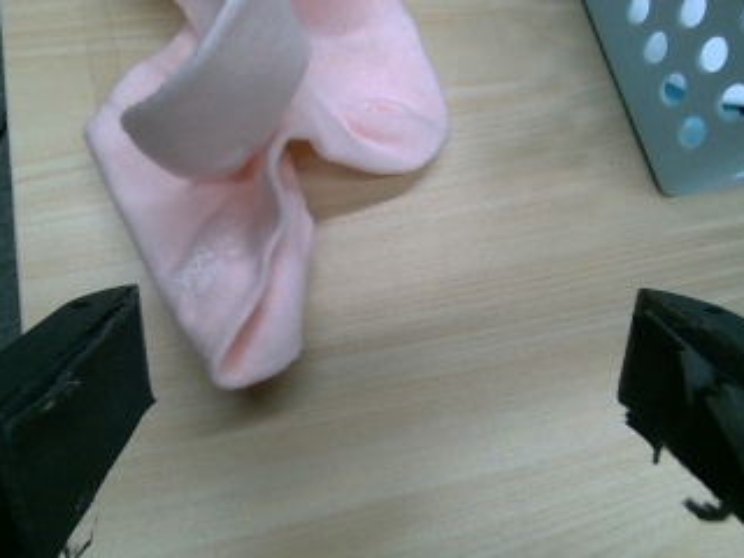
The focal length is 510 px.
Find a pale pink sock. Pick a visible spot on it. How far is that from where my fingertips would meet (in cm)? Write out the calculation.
Where the fingertips would meet: pixel (382, 307), depth ~ 11.2 cm
Pale pink sock: pixel (222, 229), depth ~ 13.9 cm
Ahead = object depth - fingertip depth = 13.9 - 11.2 = 2.7 cm
Right of the fingertips ~ -4.2 cm
Down from the fingertips ~ -2.0 cm
Straight-line distance = sqrt(ahead**2 + right**2 + down**2) = sqrt(2.7**2 + (-4.2)**2 + (-2.0)**2) = 5.4 cm
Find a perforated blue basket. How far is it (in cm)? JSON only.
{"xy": [719, 63], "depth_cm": 13.8}
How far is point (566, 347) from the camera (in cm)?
15.5
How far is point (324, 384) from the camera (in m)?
0.15
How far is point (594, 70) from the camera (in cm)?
18.1
